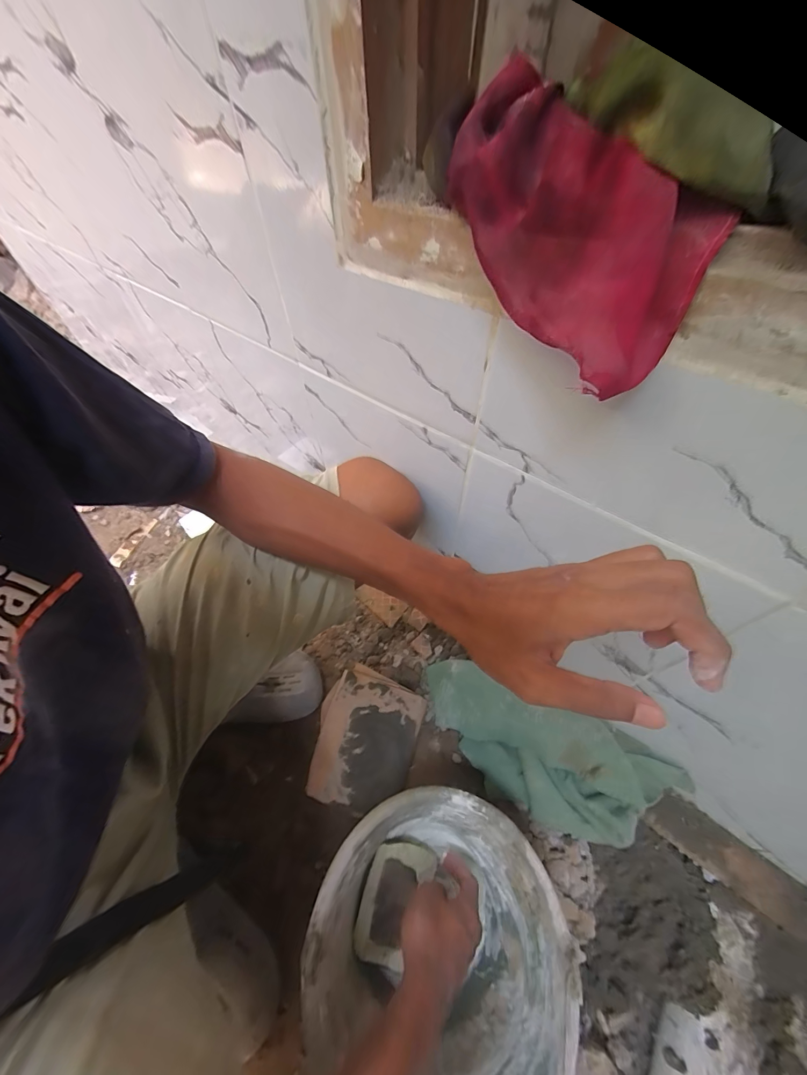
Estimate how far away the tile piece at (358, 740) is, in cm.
53.2
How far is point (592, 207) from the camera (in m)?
0.16
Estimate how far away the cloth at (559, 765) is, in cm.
49.5
